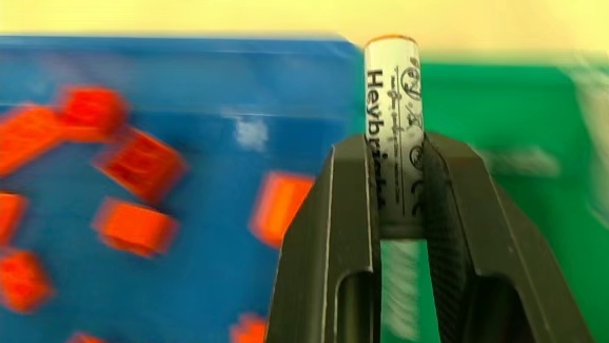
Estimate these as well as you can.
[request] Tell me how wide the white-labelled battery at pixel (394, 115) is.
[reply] 0.012m.
